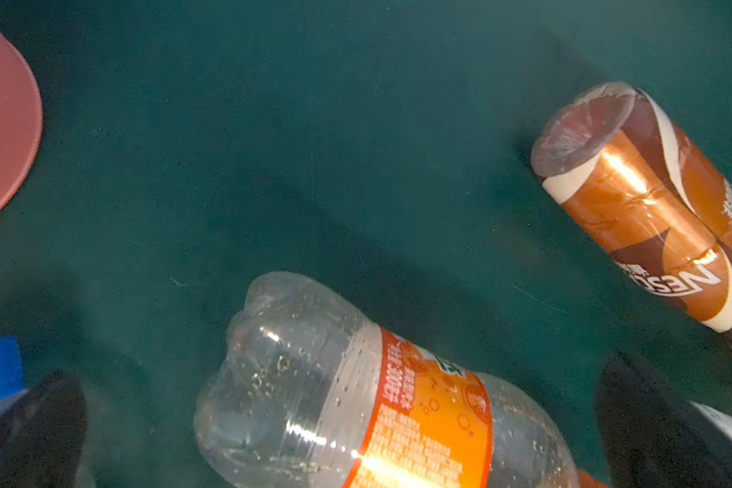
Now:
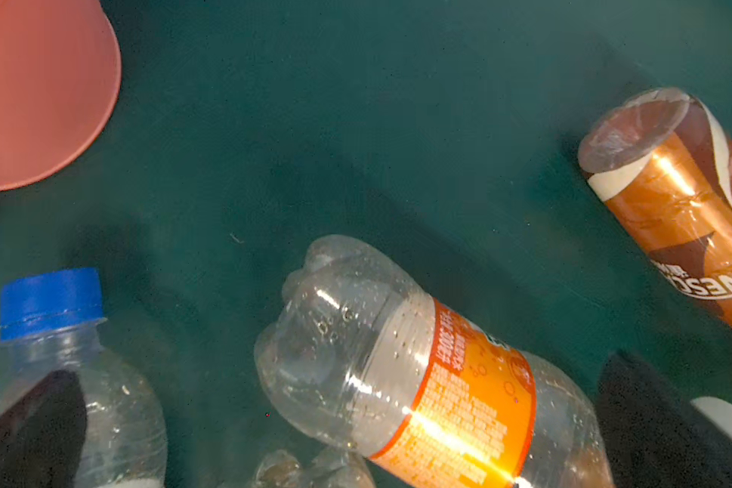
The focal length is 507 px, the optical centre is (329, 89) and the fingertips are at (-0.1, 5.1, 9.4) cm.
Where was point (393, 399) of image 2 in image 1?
[340, 446]
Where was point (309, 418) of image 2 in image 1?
[253, 477]
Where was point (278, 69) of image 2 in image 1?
[215, 96]
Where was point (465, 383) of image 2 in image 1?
[415, 422]
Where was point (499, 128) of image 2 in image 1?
[450, 137]
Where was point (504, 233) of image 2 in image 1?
[461, 247]
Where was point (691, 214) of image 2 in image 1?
[646, 212]
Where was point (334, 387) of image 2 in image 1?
[274, 443]
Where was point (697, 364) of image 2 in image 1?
[669, 362]
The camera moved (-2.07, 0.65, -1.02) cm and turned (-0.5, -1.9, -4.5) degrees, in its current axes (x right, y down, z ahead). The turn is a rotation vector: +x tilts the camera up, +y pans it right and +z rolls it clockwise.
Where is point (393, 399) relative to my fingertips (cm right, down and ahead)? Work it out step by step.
In image 1: (340, 446)
Lens distortion: small
Corrected for the turn = (340, 446) rotated by (0.5, 1.9, 4.5) degrees = (329, 440)
Shift in x = 329 - 393 = -64 px
Pixels from centre = 329 - 329 = 0 px
Depth = (focal length · move right - pixels from centre · move ahead) / shift = (507 · (-2.07) - 0 · (-1.02)) / (-64) = (-1049.49 - 0) / (-64) = -1049.49 / (-64) = 16.4 cm
Right of the camera ≈ 2.1 cm
Down from the camera ≈ 9.3 cm
From the fingertips = (right, down, depth) - fingertips = (2.1, 9.3, 16.4) - (-0.1, 5.1, 9.4) = (2.2, 4.2, 7.0) cm
Between the fingers? no
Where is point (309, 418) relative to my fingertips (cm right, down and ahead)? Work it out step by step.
In image 1: (253, 477)
Lens distortion: small
Corrected for the turn = (253, 477) rotated by (0.5, 1.9, 4.5) degrees = (241, 462)
Shift in x = 241 - 309 = -68 px
Pixels from centre = 241 - 329 = -88 px
Depth = (focal length · move right - pixels from centre · move ahead) / shift = (507 · (-2.07) - (-88) · (-1.02)) / (-68) = (-1049.49 - 89.76) / (-68) = -1139.25 / (-68) = 16.8 cm
Right of the camera ≈ -0.6 cm
Down from the camera ≈ 10.1 cm
From the fingertips = (right, down, depth) - fingertips = (-0.6, 10.1, 16.8) - (-0.1, 5.1, 9.4) = (-0.5, 5.0, 7.4) cm
Between the fingers? no
